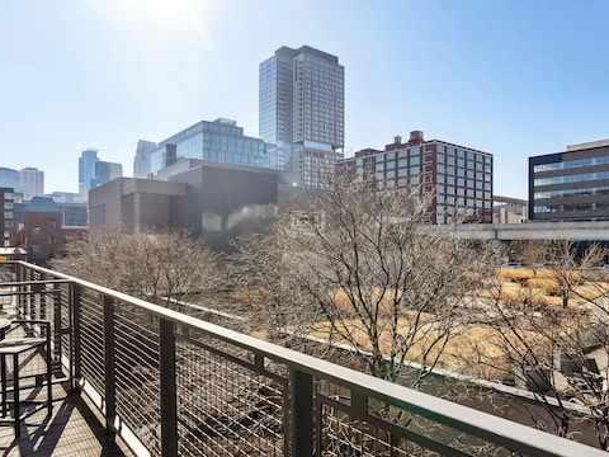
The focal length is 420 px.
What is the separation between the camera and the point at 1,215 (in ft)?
247

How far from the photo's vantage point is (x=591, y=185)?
66.8 metres

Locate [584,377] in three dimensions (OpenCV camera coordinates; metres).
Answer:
(5.30, 2.82, 7.63)

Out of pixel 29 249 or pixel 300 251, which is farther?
pixel 29 249

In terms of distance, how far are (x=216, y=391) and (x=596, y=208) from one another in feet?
265

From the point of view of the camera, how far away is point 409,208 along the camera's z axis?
1219cm

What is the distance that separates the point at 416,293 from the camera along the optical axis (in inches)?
446

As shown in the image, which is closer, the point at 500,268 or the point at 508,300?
the point at 508,300

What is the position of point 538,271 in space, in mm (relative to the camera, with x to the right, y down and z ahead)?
(7580, 1372, 13128)

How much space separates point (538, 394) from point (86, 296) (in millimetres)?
8741

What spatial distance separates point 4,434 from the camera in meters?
3.41

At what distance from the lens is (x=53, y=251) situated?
174 ft

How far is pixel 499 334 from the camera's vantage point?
355 inches

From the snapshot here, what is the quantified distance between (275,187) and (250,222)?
563cm

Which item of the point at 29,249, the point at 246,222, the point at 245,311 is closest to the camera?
the point at 245,311

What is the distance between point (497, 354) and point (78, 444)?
32.5 ft

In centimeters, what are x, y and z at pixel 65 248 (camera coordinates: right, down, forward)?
(-2446, 201, 4466)

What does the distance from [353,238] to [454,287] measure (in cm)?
301

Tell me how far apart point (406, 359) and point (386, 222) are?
4401 millimetres

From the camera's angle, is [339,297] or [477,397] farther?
[339,297]

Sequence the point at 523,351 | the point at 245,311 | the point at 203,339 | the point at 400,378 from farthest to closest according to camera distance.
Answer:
the point at 245,311 > the point at 400,378 > the point at 523,351 > the point at 203,339

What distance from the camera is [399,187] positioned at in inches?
498

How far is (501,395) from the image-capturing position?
9.85 m
